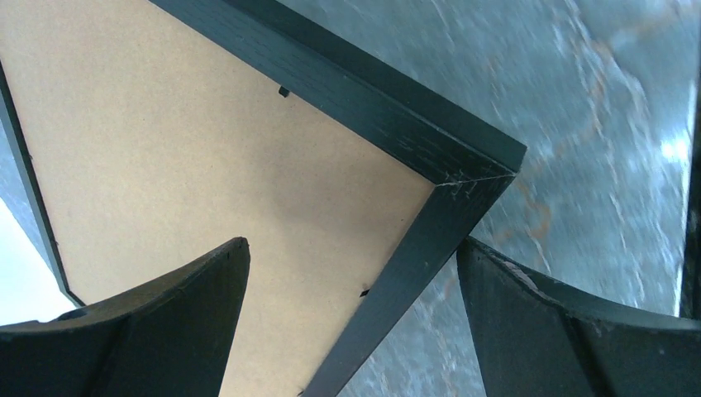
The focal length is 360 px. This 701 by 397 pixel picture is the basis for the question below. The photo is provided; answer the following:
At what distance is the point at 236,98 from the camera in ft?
0.54

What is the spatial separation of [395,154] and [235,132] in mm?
87

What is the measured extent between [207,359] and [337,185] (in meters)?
0.08

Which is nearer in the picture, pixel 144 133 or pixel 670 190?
pixel 670 190

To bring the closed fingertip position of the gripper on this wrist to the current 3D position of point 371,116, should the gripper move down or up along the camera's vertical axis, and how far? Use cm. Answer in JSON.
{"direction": "up", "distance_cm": 4.8}

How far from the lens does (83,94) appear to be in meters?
0.23

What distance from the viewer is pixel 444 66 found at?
12.5 cm

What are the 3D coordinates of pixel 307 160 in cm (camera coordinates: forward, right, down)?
(15.9, -2.1, -1.8)

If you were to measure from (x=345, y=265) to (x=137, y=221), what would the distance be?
0.18 meters

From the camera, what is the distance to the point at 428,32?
0.402 ft

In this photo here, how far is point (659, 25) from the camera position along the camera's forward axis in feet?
0.31

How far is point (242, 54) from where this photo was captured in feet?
0.47

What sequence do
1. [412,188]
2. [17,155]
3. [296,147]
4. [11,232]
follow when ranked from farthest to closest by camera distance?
[11,232] > [17,155] > [296,147] > [412,188]

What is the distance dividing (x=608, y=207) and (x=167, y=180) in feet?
0.75

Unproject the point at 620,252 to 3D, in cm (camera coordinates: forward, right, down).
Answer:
(12.3, 9.2, 1.9)

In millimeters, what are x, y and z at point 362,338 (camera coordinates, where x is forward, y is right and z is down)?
(195, 4, 76)

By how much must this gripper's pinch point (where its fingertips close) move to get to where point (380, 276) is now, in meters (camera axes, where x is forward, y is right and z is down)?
(0.019, 0.014, 0.018)

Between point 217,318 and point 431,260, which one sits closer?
point 217,318

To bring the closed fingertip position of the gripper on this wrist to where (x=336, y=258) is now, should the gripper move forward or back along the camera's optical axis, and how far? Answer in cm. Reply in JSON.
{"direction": "forward", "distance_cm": 2.8}

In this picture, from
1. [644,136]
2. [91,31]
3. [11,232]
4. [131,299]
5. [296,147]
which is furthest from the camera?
[11,232]

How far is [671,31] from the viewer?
3.67 inches

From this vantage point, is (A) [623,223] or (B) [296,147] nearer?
(A) [623,223]

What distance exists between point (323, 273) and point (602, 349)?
141 millimetres

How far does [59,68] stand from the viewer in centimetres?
22.5

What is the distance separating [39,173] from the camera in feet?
1.05

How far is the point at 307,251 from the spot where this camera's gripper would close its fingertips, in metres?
0.04

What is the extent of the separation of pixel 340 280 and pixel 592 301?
12.2cm
